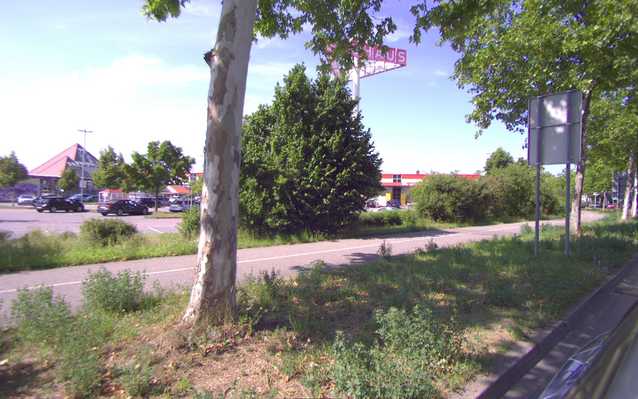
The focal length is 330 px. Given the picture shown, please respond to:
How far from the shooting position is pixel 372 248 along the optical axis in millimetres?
9821

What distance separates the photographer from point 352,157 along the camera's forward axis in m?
12.8

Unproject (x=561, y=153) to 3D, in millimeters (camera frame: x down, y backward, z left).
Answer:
(-1009, -8117, -6074)

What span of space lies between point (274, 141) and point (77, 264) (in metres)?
7.70

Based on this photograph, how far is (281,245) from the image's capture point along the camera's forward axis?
34.3 feet

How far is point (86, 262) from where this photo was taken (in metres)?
7.31

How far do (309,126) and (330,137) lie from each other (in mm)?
1065

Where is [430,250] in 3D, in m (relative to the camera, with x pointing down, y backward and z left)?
(1.46, -9.09, -3.18)

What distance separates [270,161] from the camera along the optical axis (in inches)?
482

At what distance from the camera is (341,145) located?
12485mm

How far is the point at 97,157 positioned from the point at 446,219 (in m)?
33.5

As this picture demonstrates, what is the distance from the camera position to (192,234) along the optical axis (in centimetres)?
1028

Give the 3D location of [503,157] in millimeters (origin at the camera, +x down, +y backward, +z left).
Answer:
(-5452, -48253, -27650)

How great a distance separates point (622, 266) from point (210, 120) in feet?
29.0

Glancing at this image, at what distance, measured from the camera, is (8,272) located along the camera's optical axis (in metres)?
6.43

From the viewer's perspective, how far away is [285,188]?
1255cm

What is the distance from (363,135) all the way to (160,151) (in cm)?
2429

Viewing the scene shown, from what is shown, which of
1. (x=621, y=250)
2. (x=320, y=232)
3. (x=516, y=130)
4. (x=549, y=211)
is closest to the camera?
(x=621, y=250)

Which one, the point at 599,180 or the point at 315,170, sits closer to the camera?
the point at 315,170

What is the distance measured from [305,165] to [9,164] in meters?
40.5

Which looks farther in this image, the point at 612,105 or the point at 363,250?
the point at 612,105

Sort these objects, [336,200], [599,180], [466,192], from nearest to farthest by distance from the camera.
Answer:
[336,200], [466,192], [599,180]

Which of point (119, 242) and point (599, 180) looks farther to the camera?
point (599, 180)
